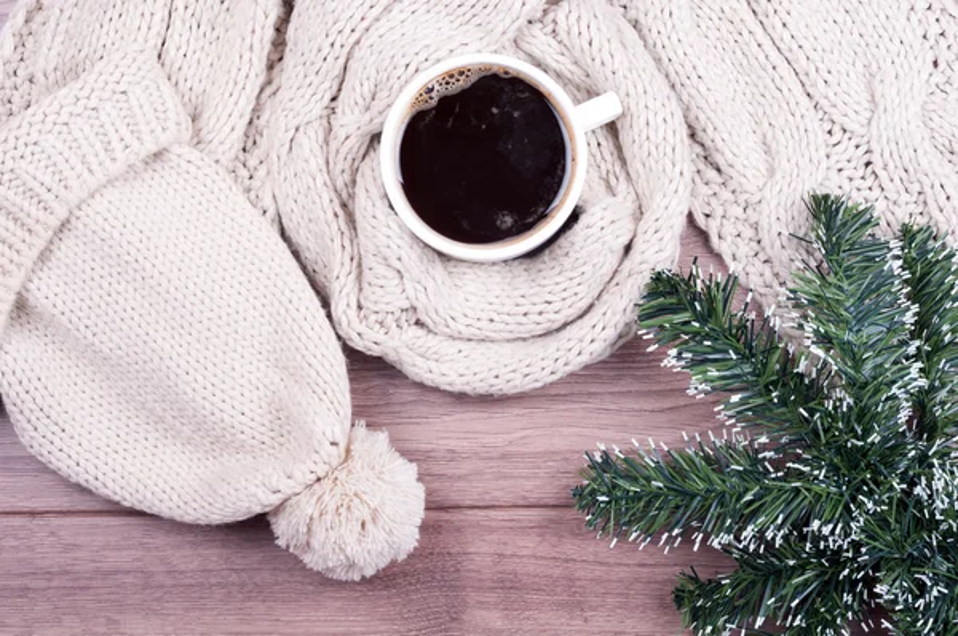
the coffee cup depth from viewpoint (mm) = 609
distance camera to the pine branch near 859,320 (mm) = 572
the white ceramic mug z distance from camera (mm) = 606
